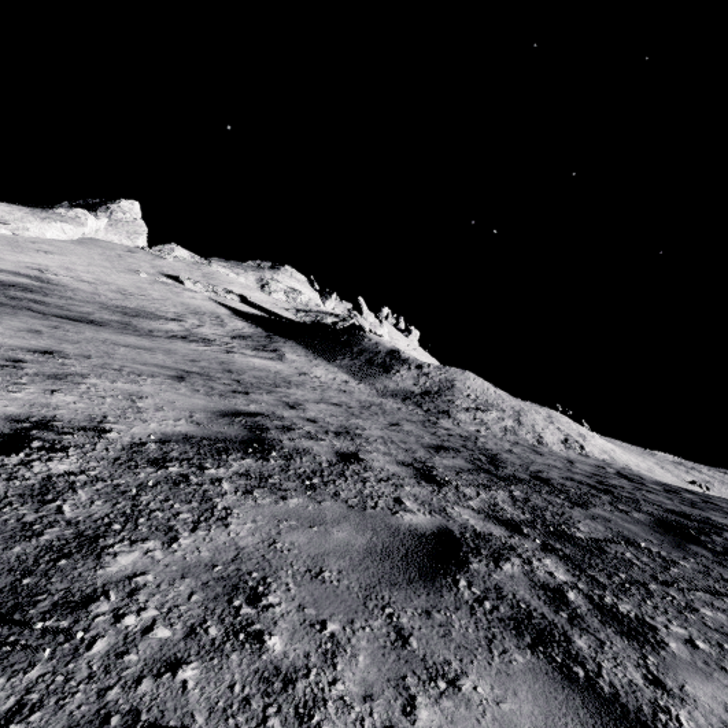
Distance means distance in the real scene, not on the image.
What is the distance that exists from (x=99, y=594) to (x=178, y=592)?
1.00 ft

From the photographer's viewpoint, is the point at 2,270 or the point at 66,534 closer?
the point at 66,534

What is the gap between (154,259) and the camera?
41.4m

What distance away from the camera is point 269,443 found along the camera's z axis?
16.5 feet

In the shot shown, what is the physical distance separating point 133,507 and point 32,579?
834mm

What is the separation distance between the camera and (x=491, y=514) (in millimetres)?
4470

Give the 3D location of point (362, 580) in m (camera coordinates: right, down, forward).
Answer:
(0.00, 1.17, 2.43)

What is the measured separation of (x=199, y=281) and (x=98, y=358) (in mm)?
34836

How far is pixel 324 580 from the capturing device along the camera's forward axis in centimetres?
234

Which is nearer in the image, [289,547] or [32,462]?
[289,547]

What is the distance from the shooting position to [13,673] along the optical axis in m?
1.40

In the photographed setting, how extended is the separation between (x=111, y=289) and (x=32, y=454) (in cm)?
2679

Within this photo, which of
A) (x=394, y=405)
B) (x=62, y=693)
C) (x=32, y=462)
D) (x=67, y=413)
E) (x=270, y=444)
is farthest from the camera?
(x=394, y=405)

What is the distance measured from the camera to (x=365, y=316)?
127ft

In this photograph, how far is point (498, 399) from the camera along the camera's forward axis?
993 inches

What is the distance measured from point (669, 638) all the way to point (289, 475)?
2.89 meters

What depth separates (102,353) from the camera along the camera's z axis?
27.8 ft

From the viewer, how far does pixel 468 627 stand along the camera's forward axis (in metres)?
2.21

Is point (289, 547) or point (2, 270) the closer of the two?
point (289, 547)

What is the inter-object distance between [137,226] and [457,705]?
55.4 m

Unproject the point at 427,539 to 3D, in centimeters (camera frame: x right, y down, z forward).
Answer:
(46, 126, 323)

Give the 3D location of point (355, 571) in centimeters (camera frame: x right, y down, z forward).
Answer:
(-4, 116, 252)

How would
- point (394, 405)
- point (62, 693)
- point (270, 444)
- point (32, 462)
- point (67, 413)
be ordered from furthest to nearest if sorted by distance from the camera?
point (394, 405) > point (270, 444) > point (67, 413) > point (32, 462) > point (62, 693)
